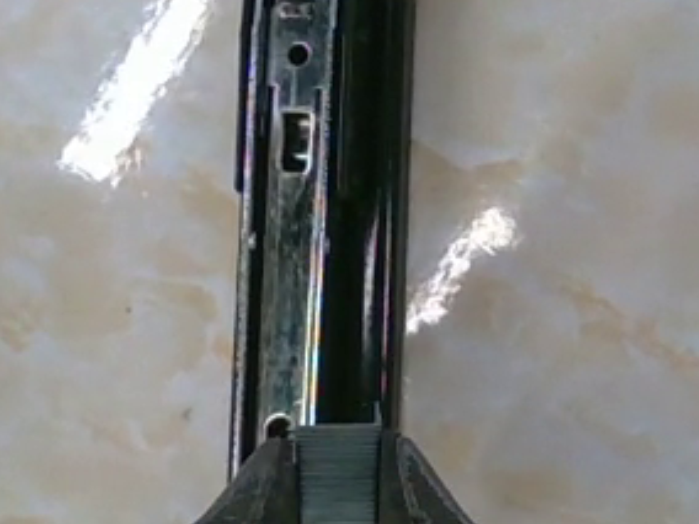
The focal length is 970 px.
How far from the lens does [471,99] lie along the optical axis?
0.20m

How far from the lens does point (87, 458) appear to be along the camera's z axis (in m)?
0.22

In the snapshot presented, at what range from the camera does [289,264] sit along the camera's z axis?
0.596ft

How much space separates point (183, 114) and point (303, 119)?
0.141 feet

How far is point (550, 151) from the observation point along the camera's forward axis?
193 mm

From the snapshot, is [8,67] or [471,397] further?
[8,67]

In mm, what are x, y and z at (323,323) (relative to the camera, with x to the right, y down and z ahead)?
(-5, 12, 181)

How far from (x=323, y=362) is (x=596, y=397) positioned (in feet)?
0.19

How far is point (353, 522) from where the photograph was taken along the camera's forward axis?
14.8 centimetres

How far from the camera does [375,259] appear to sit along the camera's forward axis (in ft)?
0.61

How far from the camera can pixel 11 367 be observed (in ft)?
0.73

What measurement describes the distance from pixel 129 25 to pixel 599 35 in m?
0.10

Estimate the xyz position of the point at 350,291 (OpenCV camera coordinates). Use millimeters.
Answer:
(0, 6, 184)

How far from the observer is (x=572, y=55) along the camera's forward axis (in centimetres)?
19.1

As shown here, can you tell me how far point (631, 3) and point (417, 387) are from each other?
8.7cm

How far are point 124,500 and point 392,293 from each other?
81 mm

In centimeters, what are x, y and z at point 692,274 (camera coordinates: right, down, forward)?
(6.7, 0.2, 18.8)

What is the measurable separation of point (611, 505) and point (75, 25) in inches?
6.05

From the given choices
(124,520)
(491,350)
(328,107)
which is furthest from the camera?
(124,520)

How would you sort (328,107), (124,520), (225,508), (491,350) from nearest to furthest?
(225,508)
(328,107)
(491,350)
(124,520)

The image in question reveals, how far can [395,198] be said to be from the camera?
7.51 inches

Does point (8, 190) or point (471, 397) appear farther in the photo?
point (8, 190)
